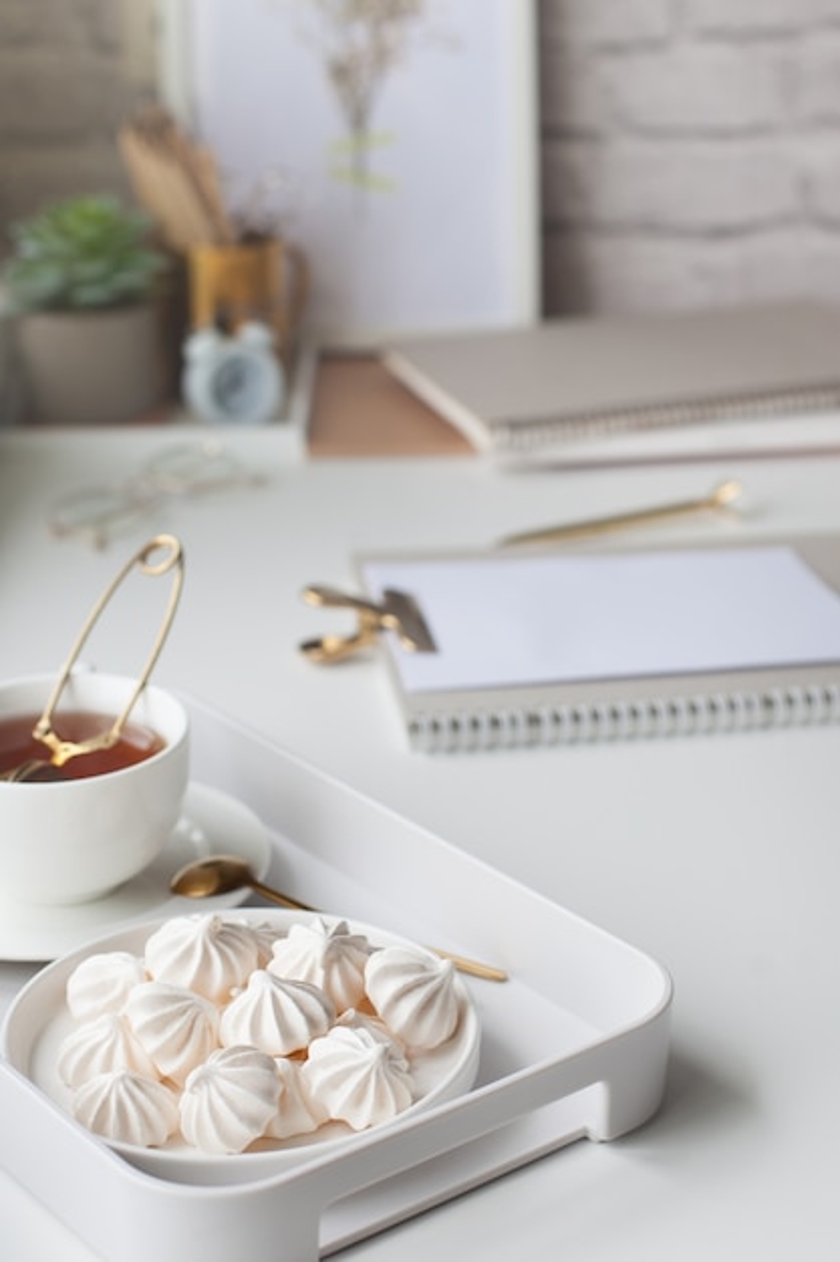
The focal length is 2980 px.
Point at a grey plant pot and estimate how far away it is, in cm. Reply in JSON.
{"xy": [91, 365], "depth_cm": 183.2}
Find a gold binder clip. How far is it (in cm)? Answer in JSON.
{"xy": [369, 623], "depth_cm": 146.8}
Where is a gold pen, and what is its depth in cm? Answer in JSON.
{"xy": [629, 519], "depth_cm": 162.3}
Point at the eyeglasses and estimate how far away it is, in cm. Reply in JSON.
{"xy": [148, 490], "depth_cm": 172.0}
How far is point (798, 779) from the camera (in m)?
1.34
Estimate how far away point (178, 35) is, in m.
1.96
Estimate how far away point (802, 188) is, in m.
2.09
